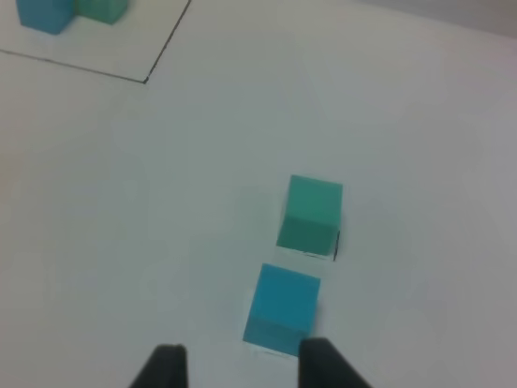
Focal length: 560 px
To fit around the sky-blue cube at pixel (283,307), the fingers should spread 4.0 centimetres.
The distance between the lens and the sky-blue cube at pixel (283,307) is 35.5 centimetres.
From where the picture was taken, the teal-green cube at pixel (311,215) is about 40.5 centimetres away.
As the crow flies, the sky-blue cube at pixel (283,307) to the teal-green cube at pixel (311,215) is 8.2 centimetres.
